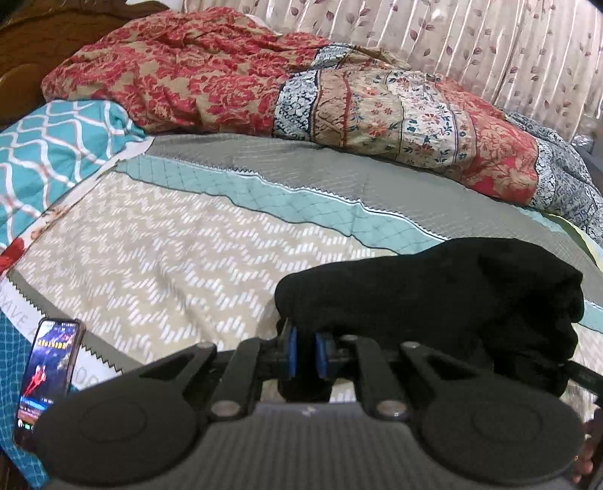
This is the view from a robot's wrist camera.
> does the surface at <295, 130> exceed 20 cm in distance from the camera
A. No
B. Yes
B
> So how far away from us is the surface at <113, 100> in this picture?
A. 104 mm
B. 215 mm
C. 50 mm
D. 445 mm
D
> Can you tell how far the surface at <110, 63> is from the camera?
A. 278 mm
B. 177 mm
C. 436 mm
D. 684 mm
C
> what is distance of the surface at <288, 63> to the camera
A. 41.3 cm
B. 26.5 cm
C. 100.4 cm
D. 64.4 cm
D
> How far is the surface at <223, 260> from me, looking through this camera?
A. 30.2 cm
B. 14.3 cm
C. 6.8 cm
A
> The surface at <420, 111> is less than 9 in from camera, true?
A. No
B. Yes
A
